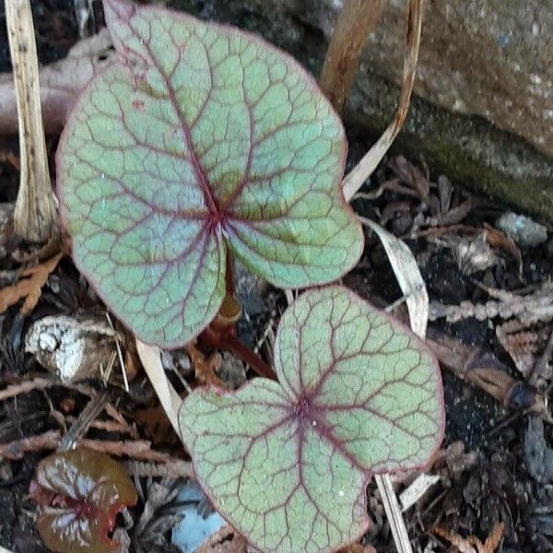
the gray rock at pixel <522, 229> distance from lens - 221 mm
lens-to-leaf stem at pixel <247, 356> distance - 194 mm
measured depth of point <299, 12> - 213 mm
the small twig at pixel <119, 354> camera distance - 204 mm
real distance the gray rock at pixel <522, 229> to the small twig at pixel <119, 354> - 70 mm
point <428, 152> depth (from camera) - 221 mm
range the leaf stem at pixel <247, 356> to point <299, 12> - 58 mm
